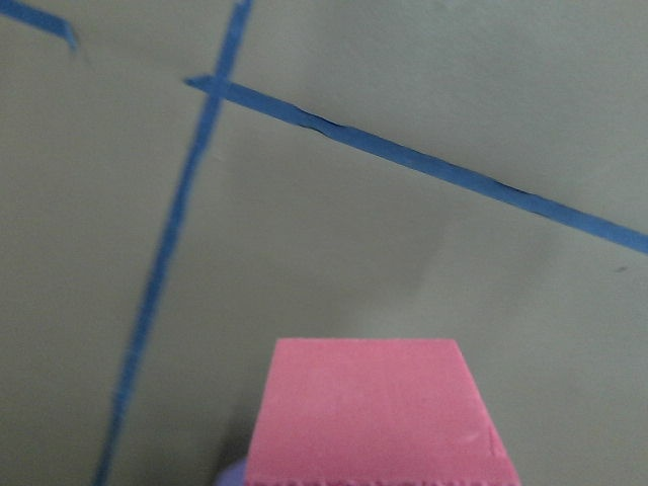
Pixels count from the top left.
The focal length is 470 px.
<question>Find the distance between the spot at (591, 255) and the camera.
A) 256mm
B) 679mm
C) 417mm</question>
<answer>A</answer>
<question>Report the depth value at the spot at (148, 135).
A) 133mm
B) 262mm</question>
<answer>B</answer>
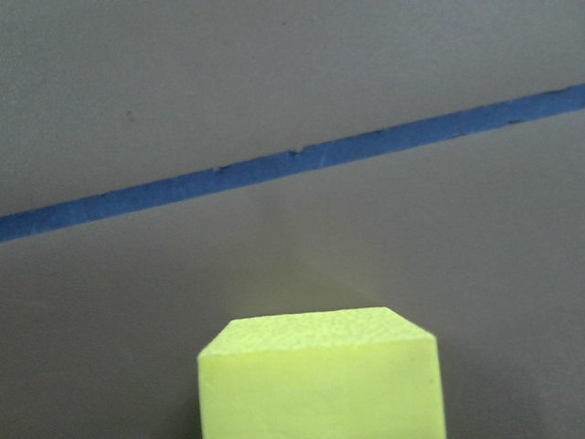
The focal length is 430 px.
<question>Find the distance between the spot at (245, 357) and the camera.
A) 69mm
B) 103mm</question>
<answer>B</answer>
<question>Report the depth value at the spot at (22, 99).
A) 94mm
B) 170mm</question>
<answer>B</answer>
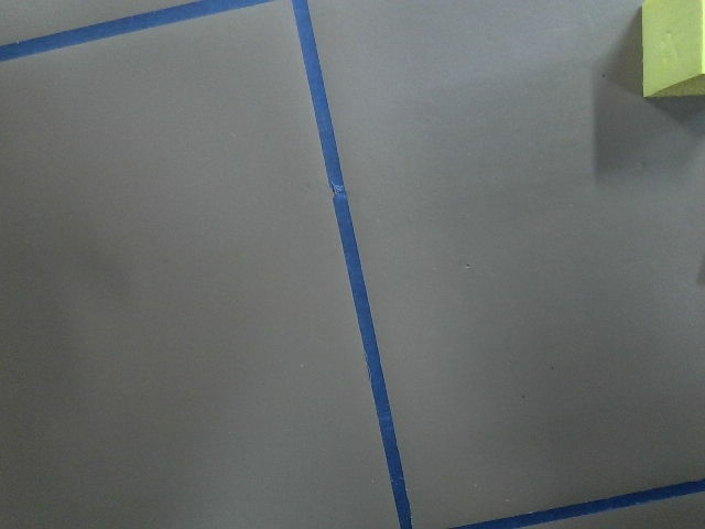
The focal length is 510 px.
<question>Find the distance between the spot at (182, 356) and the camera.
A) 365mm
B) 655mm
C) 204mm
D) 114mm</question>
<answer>A</answer>
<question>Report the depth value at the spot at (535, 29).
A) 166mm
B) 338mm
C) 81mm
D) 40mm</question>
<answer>B</answer>
